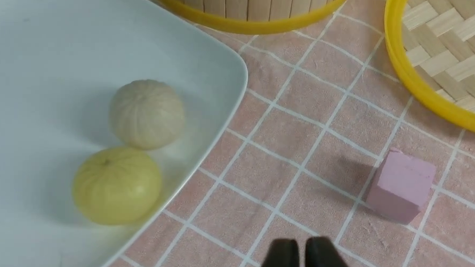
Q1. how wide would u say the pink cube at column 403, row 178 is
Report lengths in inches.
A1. 1.5

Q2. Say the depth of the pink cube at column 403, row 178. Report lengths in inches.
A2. 12.9

